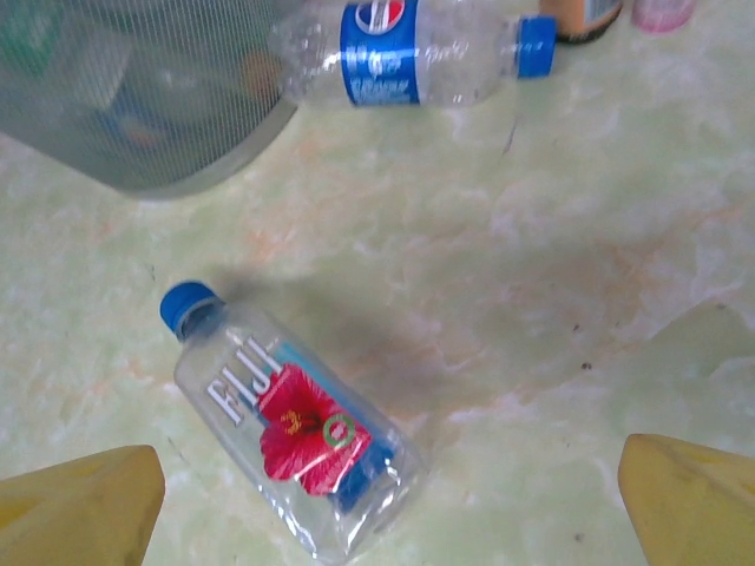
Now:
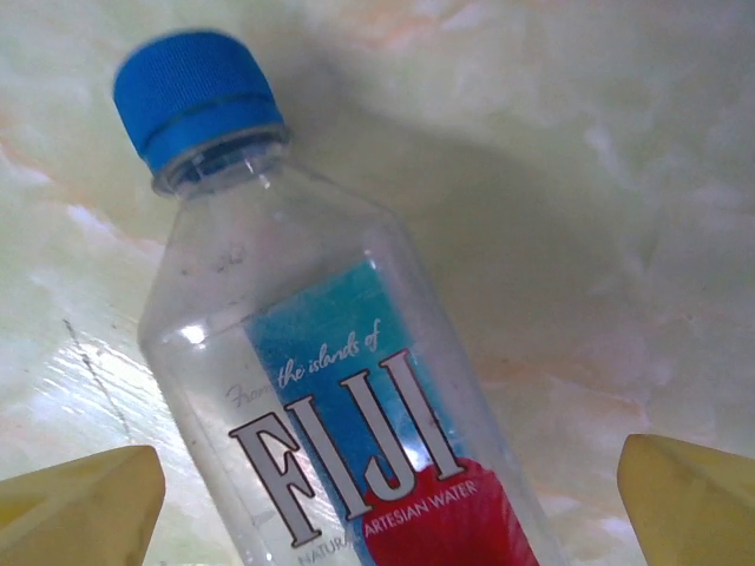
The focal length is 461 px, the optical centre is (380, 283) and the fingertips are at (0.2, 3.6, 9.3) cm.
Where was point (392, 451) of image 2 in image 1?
[259, 373]
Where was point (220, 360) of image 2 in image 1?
[195, 369]
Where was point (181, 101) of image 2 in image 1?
[178, 304]
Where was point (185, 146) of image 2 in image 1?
[181, 316]
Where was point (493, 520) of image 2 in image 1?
[300, 381]
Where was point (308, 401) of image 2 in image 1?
[226, 367]
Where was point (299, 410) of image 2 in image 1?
[224, 372]
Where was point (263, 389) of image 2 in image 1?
[211, 370]
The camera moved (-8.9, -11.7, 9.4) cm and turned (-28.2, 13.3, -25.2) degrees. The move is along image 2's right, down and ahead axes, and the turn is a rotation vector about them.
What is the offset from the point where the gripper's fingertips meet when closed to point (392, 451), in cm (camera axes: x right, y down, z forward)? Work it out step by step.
Same point in image 1: (259, 373)
Lens distortion: small
Corrected for the turn = (259, 373) rotated by (28.2, -13.3, 25.2) degrees = (147, 46)
Shift in y = 46 - 451 = -405 px
Pixels from centre = 46 - 283 = -237 px
Depth = (focal length × move down - pixels from centre × move ahead) / shift = (461 × (-11.7) - (-237) × 9.4) / (-405) = (-5393.7 - (-2227.8)) / (-405) = -3165.9 / (-405) = 7.8 cm
Right of the camera = (x - centre x) × depth / focal length = (392 - 380) × 7.8 / 461 = 0.2 cm
Down from the camera = (y - centre y) × depth / focal length = (451 - 283) × 7.8 / 461 = 2.8 cm
From the fingertips = (right, down, depth) - fingertips = (0.2, 2.8, 7.8) - (0.2, 3.6, 9.3) = (0.0, -0.8, -1.5) cm
Between the fingers? maybe
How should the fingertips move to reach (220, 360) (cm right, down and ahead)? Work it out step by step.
Same point in image 1: (195, 369)
Lens distortion: small
Corrected for the turn = (195, 369) rotated by (28.2, -13.3, 25.2) degrees = (66, 0)
Shift in y = 0 - 360 = -360 px
Pixels from centre = 0 - 283 = -283 px
Depth = (focal length × move down - pixels from centre × move ahead) / shift = (461 × (-11.7) - (-283) × 9.4) / (-360) = (-5393.7 - (-2660.2)) / (-360) = -2733.5 / (-360) = 7.6 cm
Right of the camera = (x - centre x) × depth / focal length = (220 - 380) × 7.6 / 461 = -2.6 cm
Down from the camera = (y - centre y) × depth / focal length = (360 - 283) × 7.6 / 461 = 1.3 cm
From the fingertips = (right, down, depth) - fingertips = (-2.6, 1.3, 7.6) - (0.2, 3.6, 9.3) = (-2.8, -2.3, -1.7) cm
Between the fingers? no
